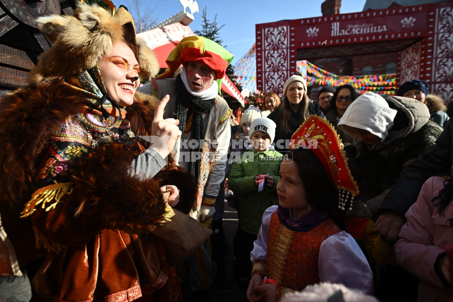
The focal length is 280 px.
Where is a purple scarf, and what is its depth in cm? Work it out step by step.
Position in the image: (303, 221)
Edges: (278, 219), (328, 218)
Span in the image = √((328 - 278)² + (219 - 218)²) = 50 px
Real span ≈ 15.9 cm
Distance = focal length · real span / span in the image = 280 · 15.9 / 50 = 89.0 cm
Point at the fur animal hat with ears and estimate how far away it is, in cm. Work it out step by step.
Position in the image: (87, 42)
Edges: (38, 56), (141, 38)
Span in the image = √((141 - 38)² + (56 - 38)²) = 105 px
Real span ≈ 30.7 cm
Distance = focal length · real span / span in the image = 280 · 30.7 / 105 = 81.9 cm
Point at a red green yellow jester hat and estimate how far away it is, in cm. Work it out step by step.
Position in the image: (198, 55)
Edges: (166, 58), (233, 56)
Span in the image = √((233 - 166)² + (58 - 56)²) = 67 px
Real span ≈ 30.7 cm
Distance = focal length · real span / span in the image = 280 · 30.7 / 67 = 128.3 cm
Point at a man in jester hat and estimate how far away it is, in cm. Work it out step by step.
Position in the image: (199, 119)
Edges: (191, 36), (209, 284)
Span in the image = √((209 - 191)² + (284 - 36)²) = 249 px
Real span ≈ 120.3 cm
Distance = focal length · real span / span in the image = 280 · 120.3 / 249 = 135.3 cm
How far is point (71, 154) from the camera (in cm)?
72.3
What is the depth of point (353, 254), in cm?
76.9
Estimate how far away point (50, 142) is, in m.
0.722
